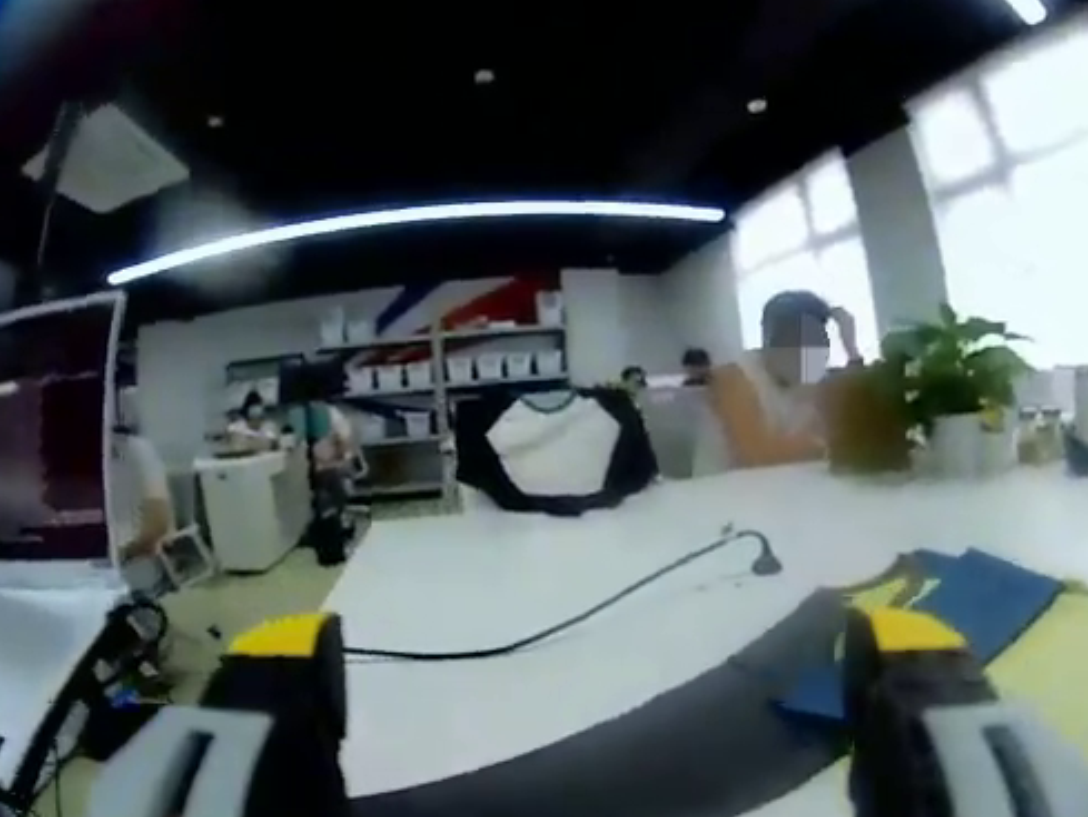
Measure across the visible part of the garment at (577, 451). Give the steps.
Physical size ≈ 46.4 cm
Edge pixels: (459, 457), (650, 448)
Size in pixels = √((650 − 459)² + (457 − 448)²) = 191 px
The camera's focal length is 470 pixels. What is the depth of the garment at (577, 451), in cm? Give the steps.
Depth = focal length × physical size ÷ size in pixels = 470 × 46.4 ÷ 191 = 114.2 cm
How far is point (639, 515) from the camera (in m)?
0.85
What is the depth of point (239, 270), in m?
3.97
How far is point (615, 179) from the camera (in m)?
3.55
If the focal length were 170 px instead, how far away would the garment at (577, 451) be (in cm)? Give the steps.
Depth = focal length × physical size ÷ size in pixels = 170 × 46.4 ÷ 191 = 41.3 cm
